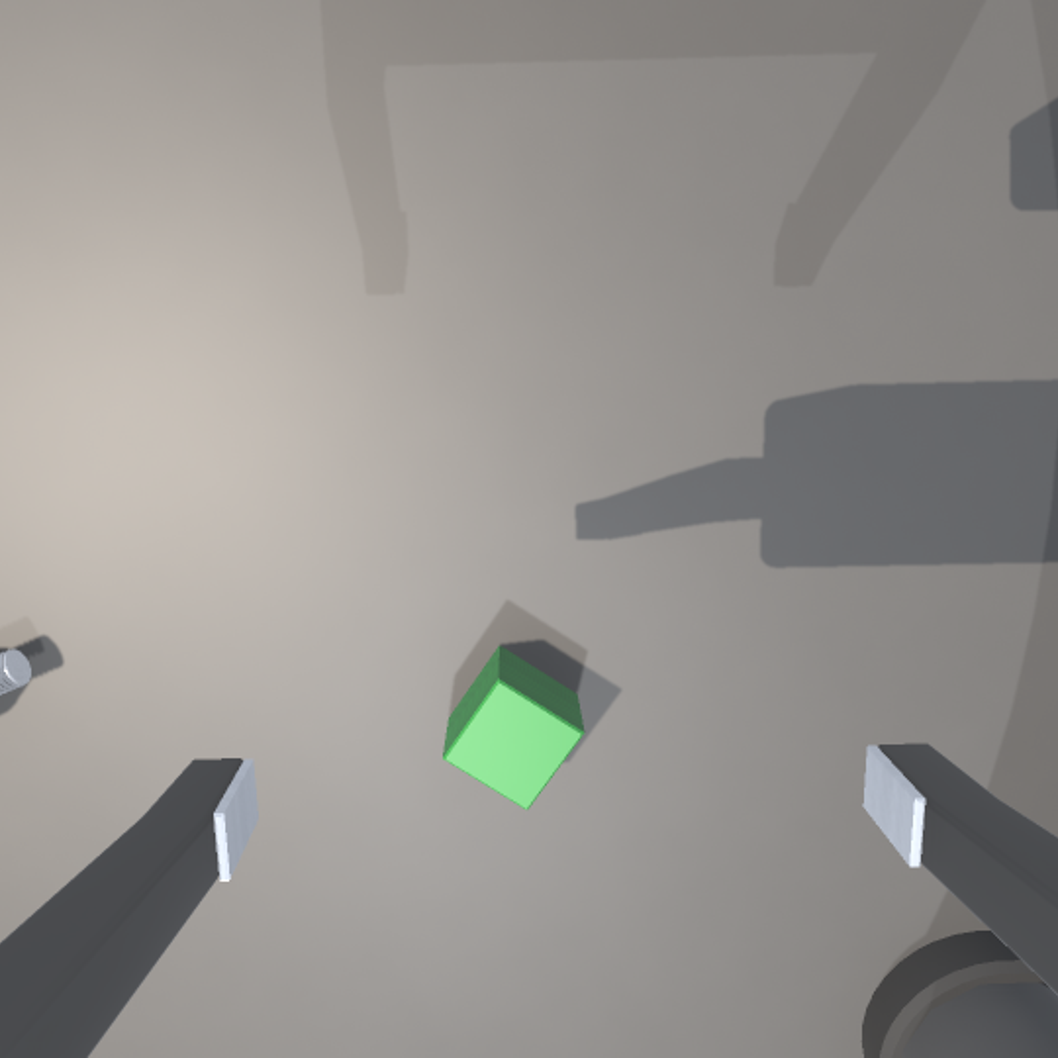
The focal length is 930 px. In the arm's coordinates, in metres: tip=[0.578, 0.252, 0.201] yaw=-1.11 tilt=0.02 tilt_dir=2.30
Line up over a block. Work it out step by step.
Block: at (514, 727)
Spot straight below the gripper: (534, 554)
Error right in the image ≈ -0.009 m
Error up in the image ≈ -0.050 m
Image right, in the arm's axes = (cos(yaw), sin(yaw)) = (cos(-1.11), sin(-1.11)) = (0.445, -0.896)
Image up, in the arm's axes = (-sin(yaw), cos(yaw)) = (0.896, 0.445)
Move = error right · image right + error up · image up = -0.009 · (0.445, -0.896) + (-0.050) · (0.896, 0.445) = (-0.049, -0.014) m
Target = tip + move = (0.578, 0.252) + (-0.049, -0.014) = (0.529, 0.238) m
Length of the move = √((-0.049)² + (-0.014)²) = 0.051 m
Lined up before the move (within 0.02 m)? 0.051 ≥ 0.02, so no
